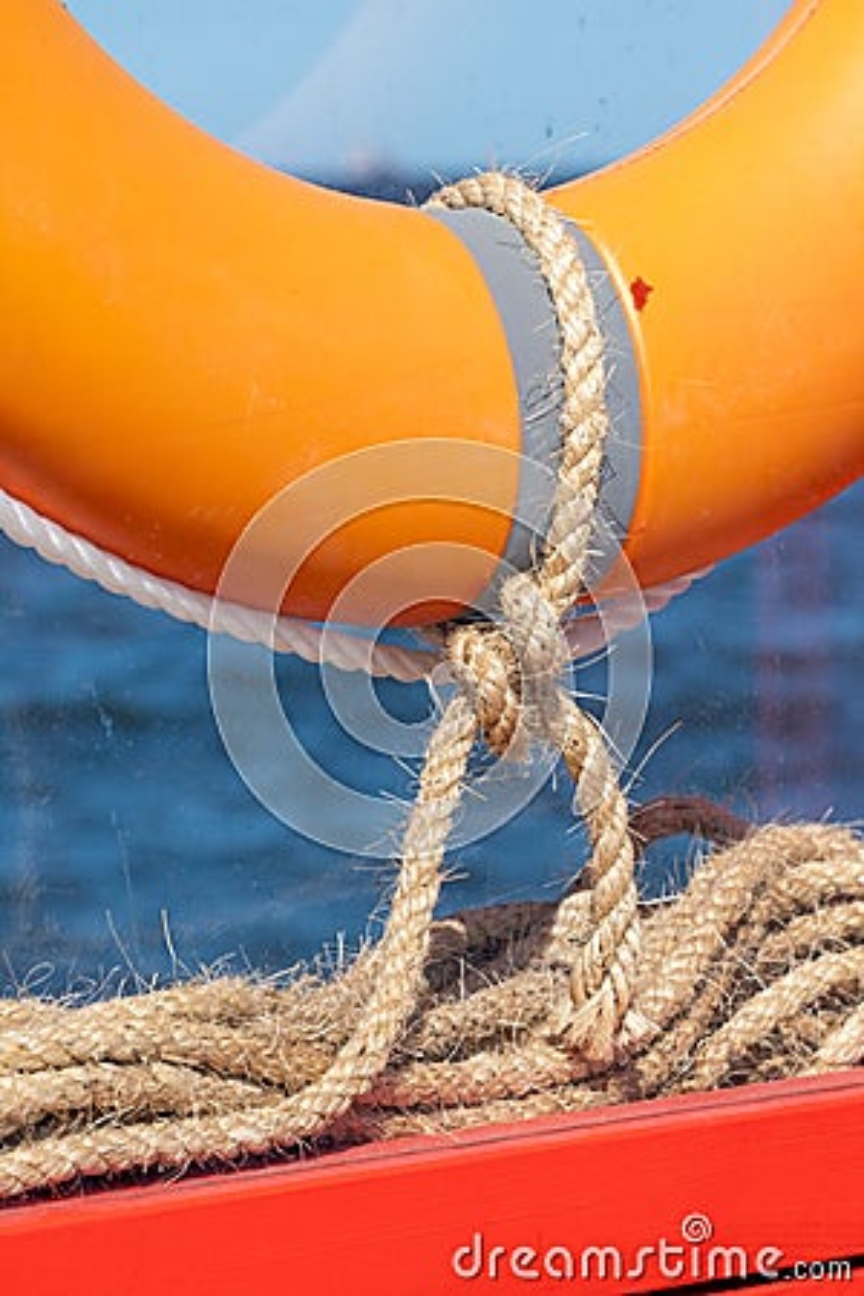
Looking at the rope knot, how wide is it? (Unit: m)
The real width of the rope knot is roughly 0.04 meters.
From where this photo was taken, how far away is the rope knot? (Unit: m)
The rope knot appears at a camera distance of 1.25 meters.
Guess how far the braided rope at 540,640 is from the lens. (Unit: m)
The camera is separated from the braided rope at 540,640 by 1.23 meters.
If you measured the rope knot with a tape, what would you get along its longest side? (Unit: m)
The longest measurement of the rope knot is around 0.06 meters.
